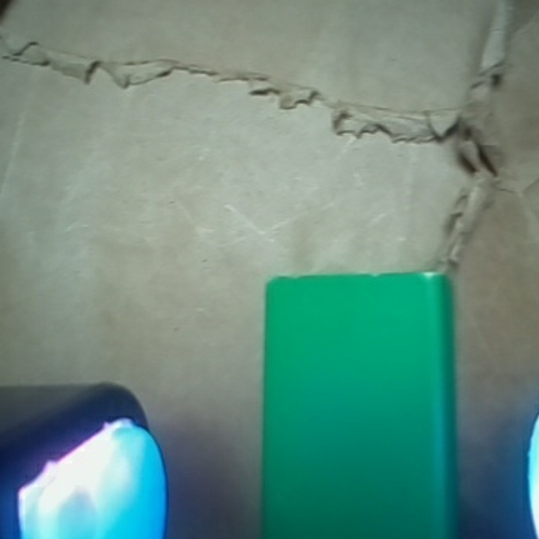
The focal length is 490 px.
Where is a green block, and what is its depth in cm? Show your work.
Location: (360, 434)
Edge pixels: (264, 433), (455, 433)
Apparent size = 455 - 264 = 191 px
Actual size ~ 2.9 cm
Depth = focal length * actual size / apparent size = 490 * 2.9 / 191 = 7.4 cm
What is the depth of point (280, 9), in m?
0.104
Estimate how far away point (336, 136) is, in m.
0.100
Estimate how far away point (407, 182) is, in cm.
9.8
